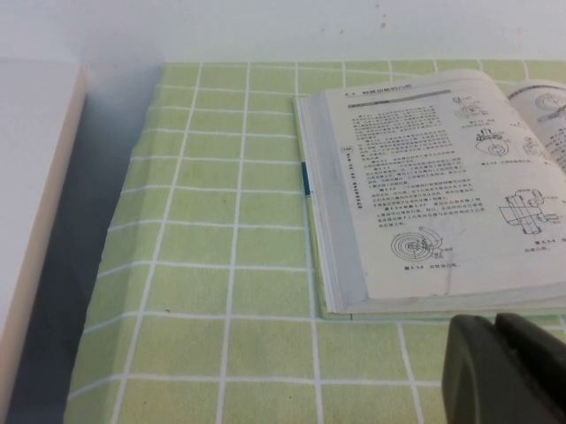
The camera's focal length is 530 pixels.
Is it the spot at (120, 253) or the spot at (228, 131) that's farther from the camera?
The farther one is the spot at (228, 131).

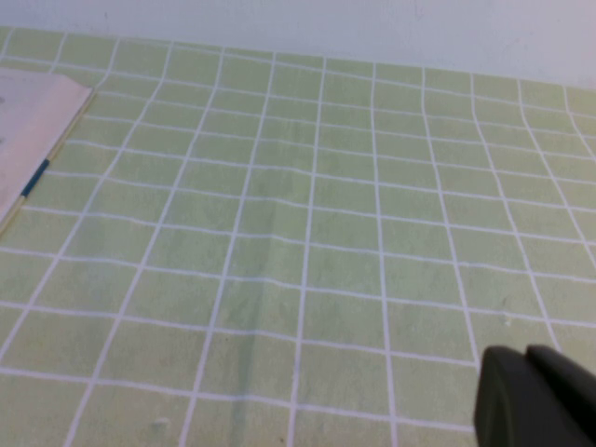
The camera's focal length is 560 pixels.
Is it the spot at (322, 301) or the spot at (39, 142) that's farther from the camera?
The farther one is the spot at (39, 142).

